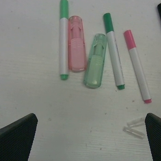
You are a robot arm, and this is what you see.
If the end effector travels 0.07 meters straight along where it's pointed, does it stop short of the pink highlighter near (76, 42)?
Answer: Yes.
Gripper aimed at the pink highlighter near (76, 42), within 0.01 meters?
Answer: No.
